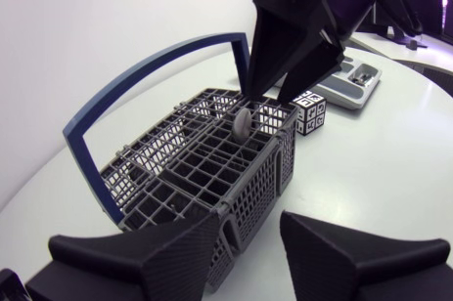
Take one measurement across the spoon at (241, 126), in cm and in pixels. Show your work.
Actual span: about 3.2 cm
Edge pixels: (238, 140), (246, 107)
Span in the image = sqrt((246 - 238)^2 + (140 - 107)^2) = 34 px
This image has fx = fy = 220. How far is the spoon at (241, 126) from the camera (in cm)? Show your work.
Depth = focal length * actual span / span in the image = 220 * 3.2 / 34 = 20.7 cm
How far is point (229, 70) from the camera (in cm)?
66.9
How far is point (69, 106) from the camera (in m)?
0.46
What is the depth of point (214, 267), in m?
0.19
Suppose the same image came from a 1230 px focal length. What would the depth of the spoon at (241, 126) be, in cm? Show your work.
Depth = focal length * actual span / span in the image = 1230 * 3.2 / 34 = 115.8 cm
